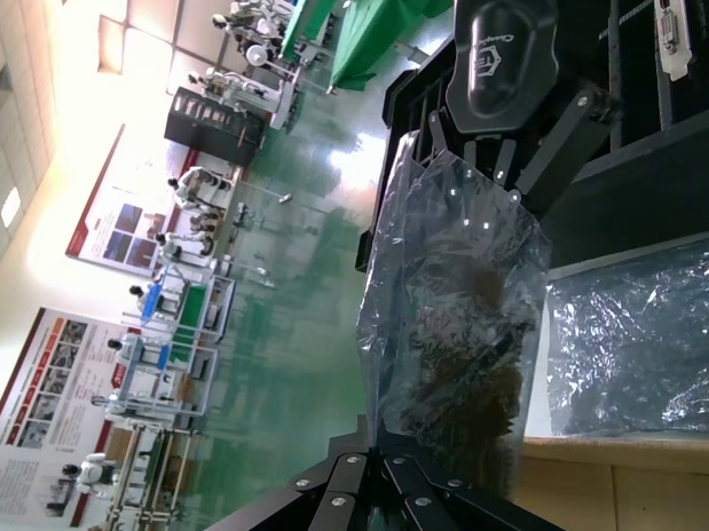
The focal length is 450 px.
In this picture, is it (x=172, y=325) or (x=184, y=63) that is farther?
(x=184, y=63)

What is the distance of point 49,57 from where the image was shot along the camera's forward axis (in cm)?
584.8

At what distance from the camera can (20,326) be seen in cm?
623.0

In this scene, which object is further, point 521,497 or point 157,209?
point 157,209

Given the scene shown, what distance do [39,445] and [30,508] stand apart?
2.576 ft

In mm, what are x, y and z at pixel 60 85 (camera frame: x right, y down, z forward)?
(-4175, -2559, 6295)

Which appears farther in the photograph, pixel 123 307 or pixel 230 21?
pixel 123 307

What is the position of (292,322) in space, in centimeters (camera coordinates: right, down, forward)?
(-53.8, 49.4, 392.4)

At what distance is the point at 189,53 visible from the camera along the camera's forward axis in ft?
23.210

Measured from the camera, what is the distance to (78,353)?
21.082 ft

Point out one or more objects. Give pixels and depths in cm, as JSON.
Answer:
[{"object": "card bracket", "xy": [674, 32], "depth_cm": 35.2}]

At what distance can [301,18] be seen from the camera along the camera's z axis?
4.495 m

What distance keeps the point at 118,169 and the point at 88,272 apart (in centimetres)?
168.5

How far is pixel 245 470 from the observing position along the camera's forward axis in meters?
3.907

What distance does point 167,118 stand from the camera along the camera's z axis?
701.0 cm

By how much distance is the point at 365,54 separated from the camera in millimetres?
1783

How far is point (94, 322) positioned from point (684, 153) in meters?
7.520

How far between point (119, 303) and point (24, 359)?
4.584ft
